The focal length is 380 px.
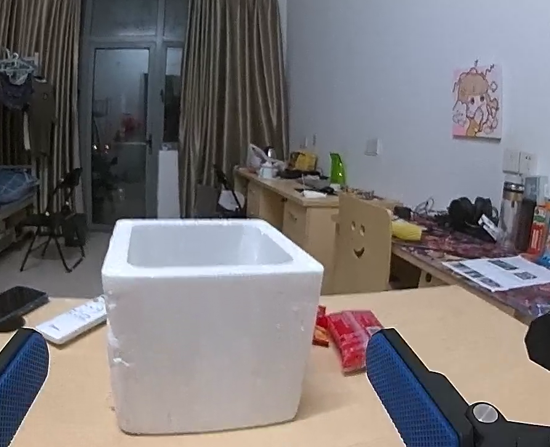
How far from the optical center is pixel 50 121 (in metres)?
3.024

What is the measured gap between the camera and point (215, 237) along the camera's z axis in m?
0.433

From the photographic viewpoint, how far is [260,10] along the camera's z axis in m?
3.514

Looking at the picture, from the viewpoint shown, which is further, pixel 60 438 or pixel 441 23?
pixel 441 23

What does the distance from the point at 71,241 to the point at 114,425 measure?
3244 millimetres

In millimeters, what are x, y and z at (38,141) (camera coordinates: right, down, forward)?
(-2112, -754, 2896)

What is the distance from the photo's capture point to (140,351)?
0.268 metres

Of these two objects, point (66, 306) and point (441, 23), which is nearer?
point (66, 306)

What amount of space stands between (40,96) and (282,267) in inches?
135.44

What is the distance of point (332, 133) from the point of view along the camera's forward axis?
2.800 metres

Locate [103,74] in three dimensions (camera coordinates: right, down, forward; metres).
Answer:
(-1.698, -1.547, 3.376)

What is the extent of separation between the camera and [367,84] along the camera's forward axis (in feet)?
7.420

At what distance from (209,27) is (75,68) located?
1398mm

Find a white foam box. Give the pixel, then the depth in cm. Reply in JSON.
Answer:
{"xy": [213, 322], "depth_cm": 28.1}

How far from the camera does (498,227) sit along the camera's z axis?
3.722ft

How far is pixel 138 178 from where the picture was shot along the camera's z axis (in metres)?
3.690

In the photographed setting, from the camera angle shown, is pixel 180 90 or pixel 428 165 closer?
pixel 428 165

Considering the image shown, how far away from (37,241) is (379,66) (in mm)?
3099
